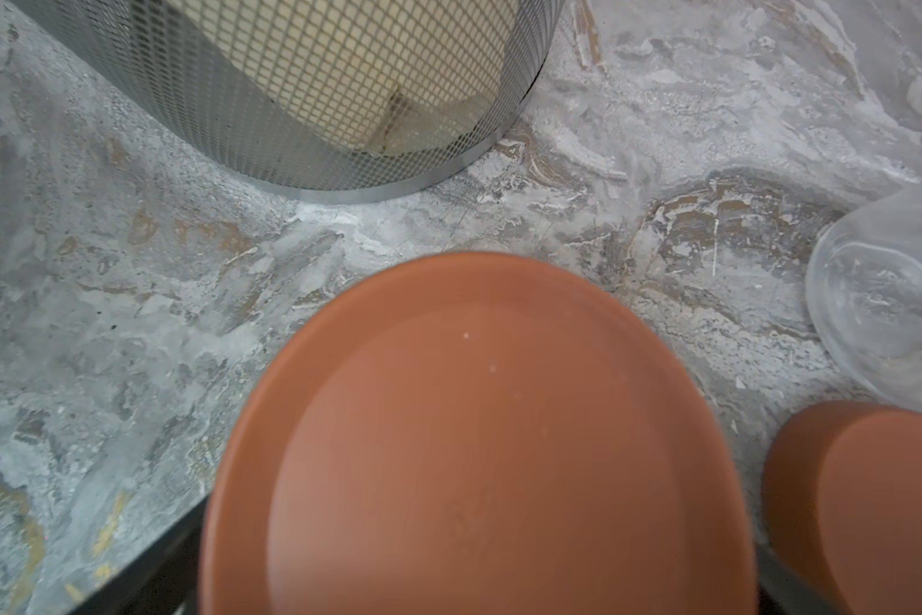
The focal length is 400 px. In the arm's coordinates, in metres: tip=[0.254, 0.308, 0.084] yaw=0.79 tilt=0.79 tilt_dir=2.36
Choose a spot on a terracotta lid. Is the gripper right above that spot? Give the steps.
Terracotta lid: pixel (897, 520)
Going straight down, the gripper lands at: (457, 453)
Gap right in the image ≈ 0.162 m
Gap up in the image ≈ -0.018 m
Image right, in the arm's axes = (cos(yaw), sin(yaw)) = (cos(0.79), sin(0.79)) = (0.704, 0.710)
Image up, in the arm's axes = (-sin(yaw), cos(yaw)) = (-0.710, 0.704)
Move = gap right × image right + gap up × image up = 0.162 × (0.704, 0.710) + (-0.018) × (-0.710, 0.704) = (0.127, 0.102) m
New position = tip + move = (0.254, 0.308) + (0.127, 0.102) = (0.381, 0.410) m
Distance to move = √(0.127² + 0.102²) = 0.163 m
Lined up (within 0.02 m)? 0.163 ≥ 0.02, so no
